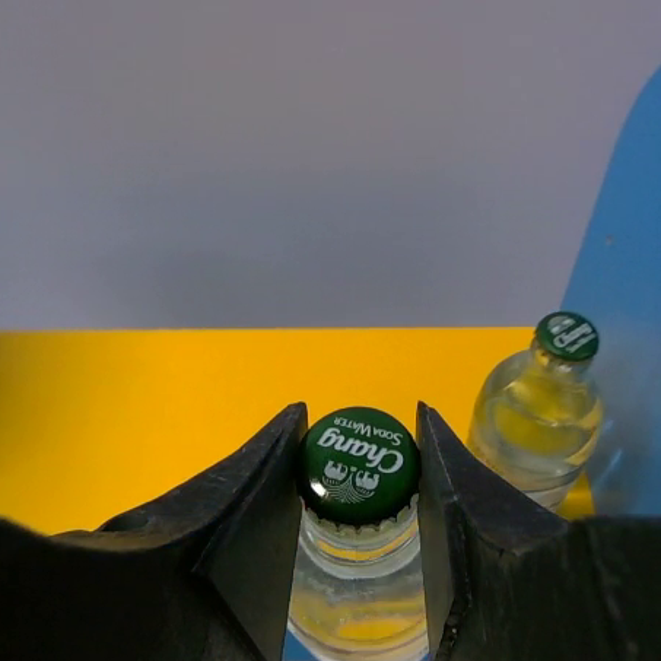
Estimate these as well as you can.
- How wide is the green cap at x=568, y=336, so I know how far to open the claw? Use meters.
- 0.027 m, roughly.
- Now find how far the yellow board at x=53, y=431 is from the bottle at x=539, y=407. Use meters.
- Somewhere around 0.345 m.
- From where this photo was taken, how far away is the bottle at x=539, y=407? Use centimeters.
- 27.7 cm, roughly.
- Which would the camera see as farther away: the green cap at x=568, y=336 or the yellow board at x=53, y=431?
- It would be the yellow board.
